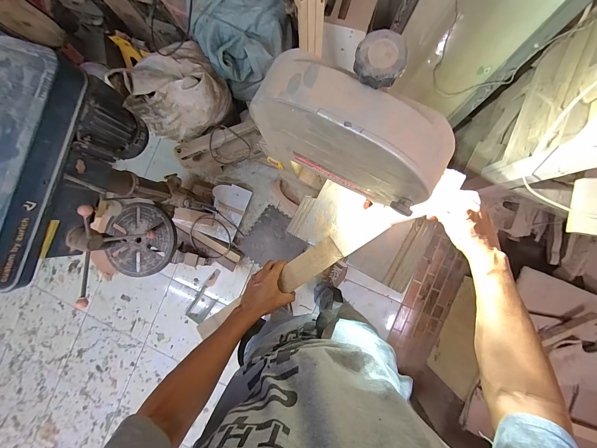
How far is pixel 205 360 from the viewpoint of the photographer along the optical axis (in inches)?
16.70

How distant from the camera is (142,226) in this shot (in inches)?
37.62

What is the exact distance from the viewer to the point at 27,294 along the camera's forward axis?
4.536 ft

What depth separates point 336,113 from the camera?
0.239 meters

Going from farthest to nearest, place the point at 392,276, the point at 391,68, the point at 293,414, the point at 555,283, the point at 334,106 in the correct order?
1. the point at 555,283
2. the point at 392,276
3. the point at 293,414
4. the point at 334,106
5. the point at 391,68

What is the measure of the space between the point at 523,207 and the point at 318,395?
1.021m

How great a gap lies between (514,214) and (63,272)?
2169mm

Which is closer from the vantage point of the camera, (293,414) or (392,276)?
(293,414)

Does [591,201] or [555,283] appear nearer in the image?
[591,201]

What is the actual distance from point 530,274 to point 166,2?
1.885 m

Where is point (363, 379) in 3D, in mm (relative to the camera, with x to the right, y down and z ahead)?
(91, 219, 355)

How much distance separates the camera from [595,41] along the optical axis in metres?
0.688

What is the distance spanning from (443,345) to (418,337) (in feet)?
0.360

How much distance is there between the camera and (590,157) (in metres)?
0.520

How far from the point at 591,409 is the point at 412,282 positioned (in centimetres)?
73.1

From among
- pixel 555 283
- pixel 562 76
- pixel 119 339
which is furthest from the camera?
pixel 119 339

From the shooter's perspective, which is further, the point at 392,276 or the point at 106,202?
the point at 106,202

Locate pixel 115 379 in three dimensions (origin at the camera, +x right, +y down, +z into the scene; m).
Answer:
(-0.976, 0.830, 1.351)

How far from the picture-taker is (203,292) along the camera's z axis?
1.369m

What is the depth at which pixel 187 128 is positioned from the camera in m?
1.160

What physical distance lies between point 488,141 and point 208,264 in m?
1.403

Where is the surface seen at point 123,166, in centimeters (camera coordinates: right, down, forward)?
(-101.6, -33.4, 147.0)

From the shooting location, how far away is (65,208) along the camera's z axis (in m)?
0.603
